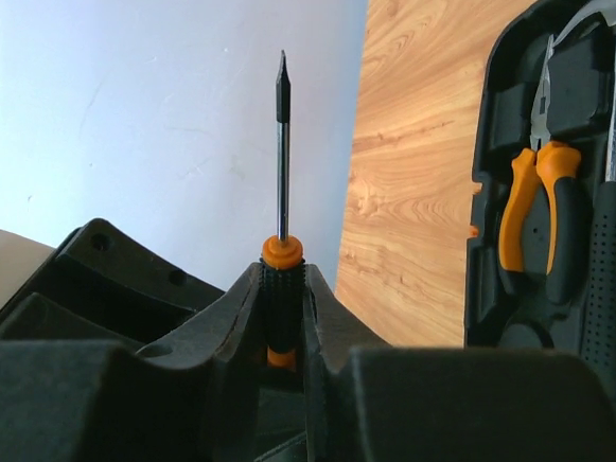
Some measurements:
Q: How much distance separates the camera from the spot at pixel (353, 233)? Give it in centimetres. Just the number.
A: 61.3
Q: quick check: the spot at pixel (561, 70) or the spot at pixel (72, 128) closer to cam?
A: spot at pixel (561, 70)
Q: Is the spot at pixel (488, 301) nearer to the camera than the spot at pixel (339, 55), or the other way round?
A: spot at pixel (488, 301)
